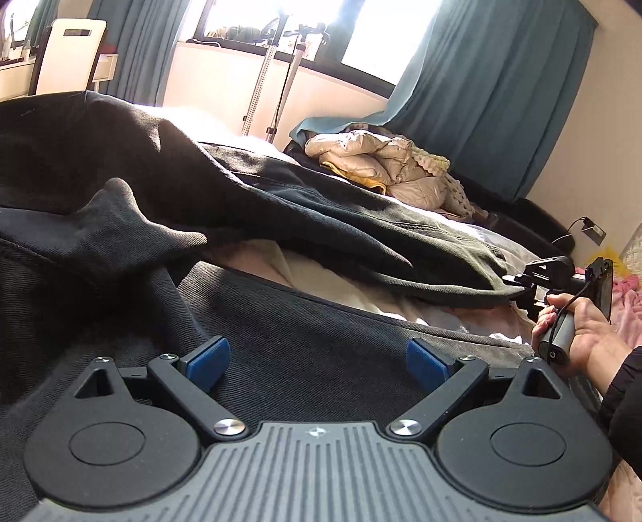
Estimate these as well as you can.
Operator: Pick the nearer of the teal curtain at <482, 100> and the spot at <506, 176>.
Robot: teal curtain at <482, 100>
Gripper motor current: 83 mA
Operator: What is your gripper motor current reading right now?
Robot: 83 mA
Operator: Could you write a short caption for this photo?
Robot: A gripper with blue-tipped jaws reaches over dark fabric spread out in a sunlit, curtained room.
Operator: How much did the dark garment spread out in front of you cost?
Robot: I can't tell what the dark garment cost from this photo.
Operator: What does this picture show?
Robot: It shows my gripper's two jaws in front of a large piece of dark fabric, with a hand holding another gripper-like device on the right, and a beige puffy item, curtains and bright windows behind.
